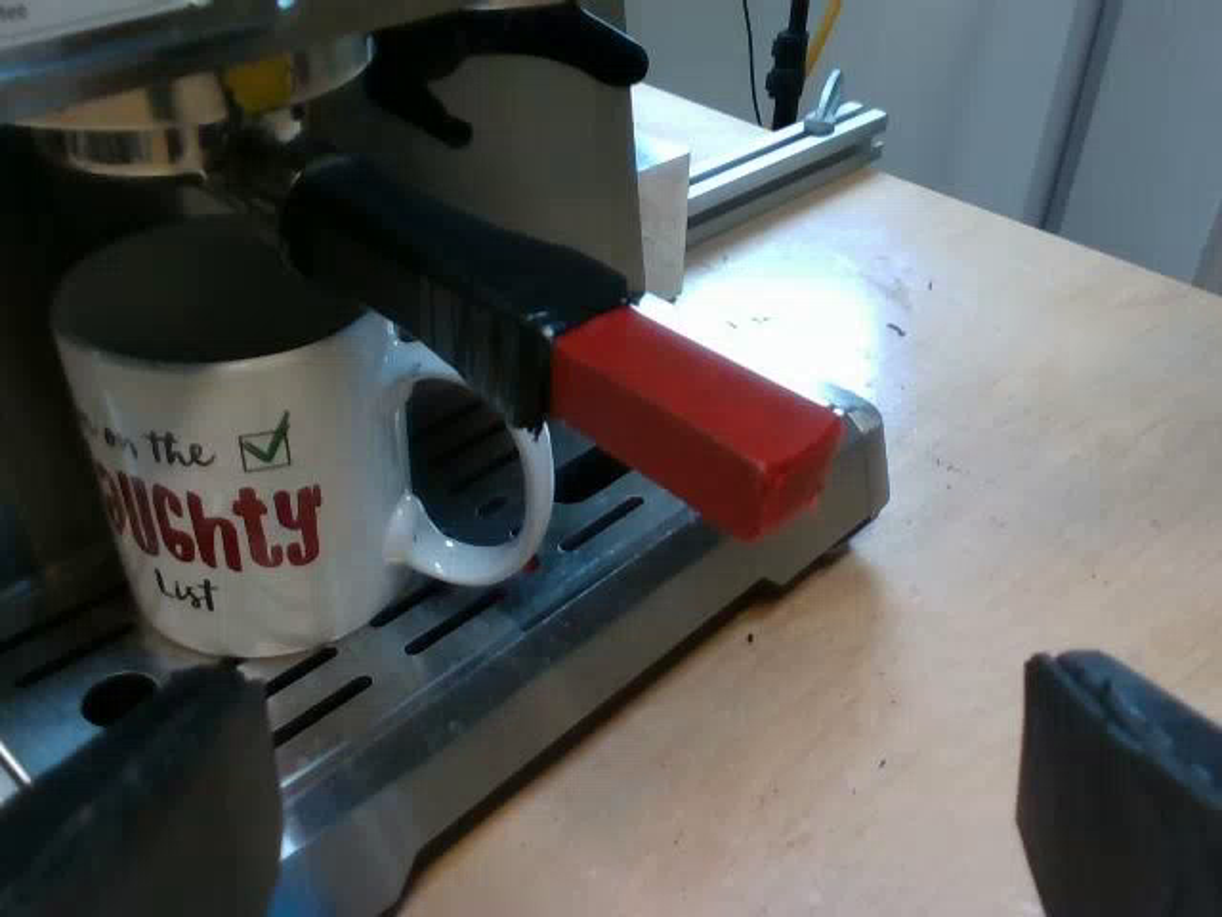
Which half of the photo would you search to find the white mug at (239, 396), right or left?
left
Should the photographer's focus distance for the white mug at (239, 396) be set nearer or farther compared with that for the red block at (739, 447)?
farther
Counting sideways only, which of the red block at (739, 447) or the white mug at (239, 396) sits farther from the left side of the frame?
the red block
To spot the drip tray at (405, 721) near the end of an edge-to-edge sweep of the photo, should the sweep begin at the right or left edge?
right
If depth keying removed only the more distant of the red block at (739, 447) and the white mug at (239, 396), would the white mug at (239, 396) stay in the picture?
no
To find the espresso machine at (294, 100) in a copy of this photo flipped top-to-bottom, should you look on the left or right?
left
